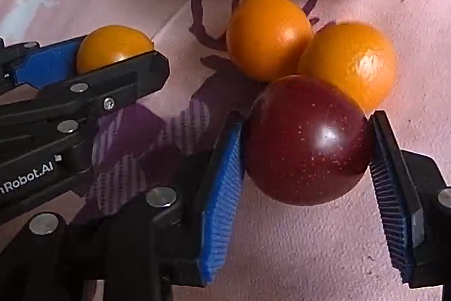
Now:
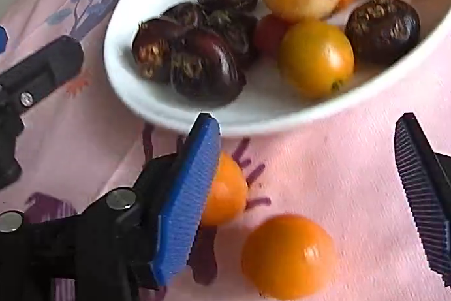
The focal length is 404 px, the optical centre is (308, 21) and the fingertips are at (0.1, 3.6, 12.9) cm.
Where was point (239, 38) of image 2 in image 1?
out of view
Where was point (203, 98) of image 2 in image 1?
out of view
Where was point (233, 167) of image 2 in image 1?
[302, 17]
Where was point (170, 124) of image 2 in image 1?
out of view
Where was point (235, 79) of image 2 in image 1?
out of view
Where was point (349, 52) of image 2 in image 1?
out of view
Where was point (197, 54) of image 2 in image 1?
out of view
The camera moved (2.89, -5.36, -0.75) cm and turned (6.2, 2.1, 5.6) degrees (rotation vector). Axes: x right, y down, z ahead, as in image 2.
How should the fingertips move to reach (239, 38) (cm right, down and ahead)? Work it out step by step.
Same point in image 1: out of view, so can't triangulate
Depth ≈ 22.9 cm
Right of the camera = (x - centre x) × depth / focal length = (239 - 308) × 22.9 / 404 = -3.9 cm
Down from the camera = (y - centre y) × depth / focal length = (38 - 21) × 22.9 / 404 = 1.0 cm
From the fingertips = (right, down, depth) - fingertips = (-3.9, 1.0, 22.9) - (0.1, 3.6, 12.9) = (-4.0, -2.6, 10.0) cm
Would closing now pinch that exact spot? no
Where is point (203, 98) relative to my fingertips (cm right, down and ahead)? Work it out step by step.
Same point in image 1: out of view, so can't triangulate
Depth ≈ 21.3 cm
Right of the camera ≈ -5.8 cm
Down from the camera ≈ 4.2 cm
From the fingertips = (right, down, depth) - fingertips = (-5.8, 4.2, 21.3) - (0.1, 3.6, 12.9) = (-5.9, 0.6, 8.4) cm
Would closing now pinch that exact spot? no
